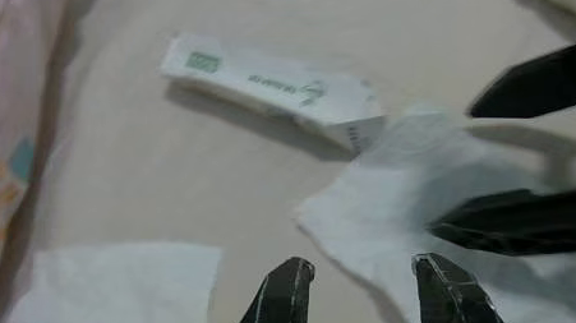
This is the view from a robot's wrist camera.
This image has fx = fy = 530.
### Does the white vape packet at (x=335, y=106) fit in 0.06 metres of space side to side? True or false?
True.

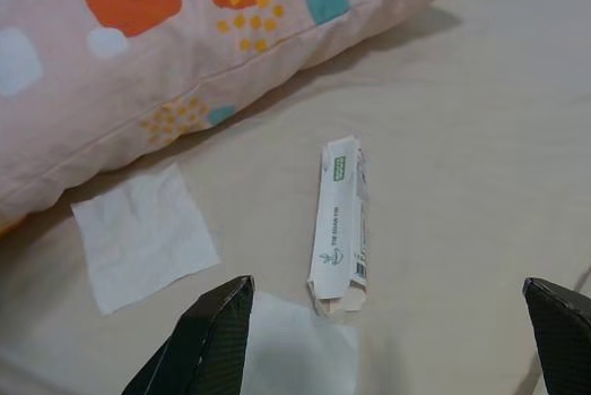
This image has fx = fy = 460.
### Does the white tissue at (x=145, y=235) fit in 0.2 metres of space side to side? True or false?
True.

